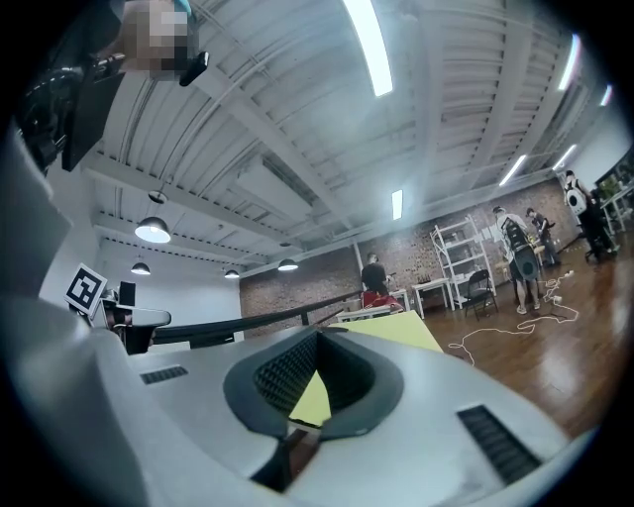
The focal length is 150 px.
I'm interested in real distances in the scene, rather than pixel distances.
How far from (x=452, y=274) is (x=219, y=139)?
496.5 cm

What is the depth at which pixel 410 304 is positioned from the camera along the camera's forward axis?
11.407 ft

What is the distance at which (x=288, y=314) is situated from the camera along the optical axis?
128.2 centimetres

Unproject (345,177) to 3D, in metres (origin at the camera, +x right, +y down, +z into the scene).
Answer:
(0.480, -1.219, 2.345)

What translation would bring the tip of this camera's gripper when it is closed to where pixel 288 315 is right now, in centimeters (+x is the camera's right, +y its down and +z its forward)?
(-24.5, 53.7, 117.2)

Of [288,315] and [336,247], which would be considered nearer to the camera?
[288,315]

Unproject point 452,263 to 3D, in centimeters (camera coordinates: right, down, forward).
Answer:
(330.8, 33.4, 290.6)

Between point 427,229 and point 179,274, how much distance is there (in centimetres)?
788.4

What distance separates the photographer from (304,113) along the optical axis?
132.4cm

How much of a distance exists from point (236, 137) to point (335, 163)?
140.9 centimetres

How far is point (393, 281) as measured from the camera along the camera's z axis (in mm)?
3868

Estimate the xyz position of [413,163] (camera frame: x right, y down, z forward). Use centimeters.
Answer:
(167.1, -149.1, 210.3)

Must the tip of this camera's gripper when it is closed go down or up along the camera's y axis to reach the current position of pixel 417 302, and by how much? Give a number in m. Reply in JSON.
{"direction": "down", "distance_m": 1.326}

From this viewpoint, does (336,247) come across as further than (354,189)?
Yes

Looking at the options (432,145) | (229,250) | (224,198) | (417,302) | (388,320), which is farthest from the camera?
(229,250)

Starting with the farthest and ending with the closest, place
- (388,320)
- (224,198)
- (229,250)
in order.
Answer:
(229,250), (224,198), (388,320)

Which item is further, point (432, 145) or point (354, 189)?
point (354, 189)

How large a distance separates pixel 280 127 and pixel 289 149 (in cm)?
30.8

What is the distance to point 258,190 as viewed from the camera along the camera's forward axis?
193.8 cm

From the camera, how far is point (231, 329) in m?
0.779

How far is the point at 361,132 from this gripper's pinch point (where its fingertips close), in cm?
225.5

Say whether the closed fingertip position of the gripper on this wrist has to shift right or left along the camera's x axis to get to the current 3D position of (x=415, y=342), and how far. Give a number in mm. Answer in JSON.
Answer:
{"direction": "right", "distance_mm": 461}

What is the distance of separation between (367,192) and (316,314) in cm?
397.1

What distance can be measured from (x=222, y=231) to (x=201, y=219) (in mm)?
624

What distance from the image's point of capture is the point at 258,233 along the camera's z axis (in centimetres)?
325.1

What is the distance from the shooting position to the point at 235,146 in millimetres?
1541

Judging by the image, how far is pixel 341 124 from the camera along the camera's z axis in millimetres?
1491
